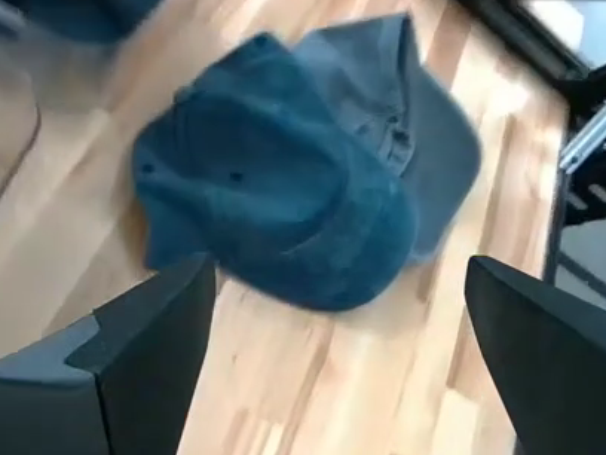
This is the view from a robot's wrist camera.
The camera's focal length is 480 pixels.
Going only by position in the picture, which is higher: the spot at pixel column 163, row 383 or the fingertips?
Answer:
the fingertips
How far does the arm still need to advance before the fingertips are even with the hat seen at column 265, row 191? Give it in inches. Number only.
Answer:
9.2
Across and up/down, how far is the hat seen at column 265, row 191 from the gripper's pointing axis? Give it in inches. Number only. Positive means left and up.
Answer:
(1.6, -2.4)
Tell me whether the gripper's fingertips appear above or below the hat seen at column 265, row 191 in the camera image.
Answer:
below
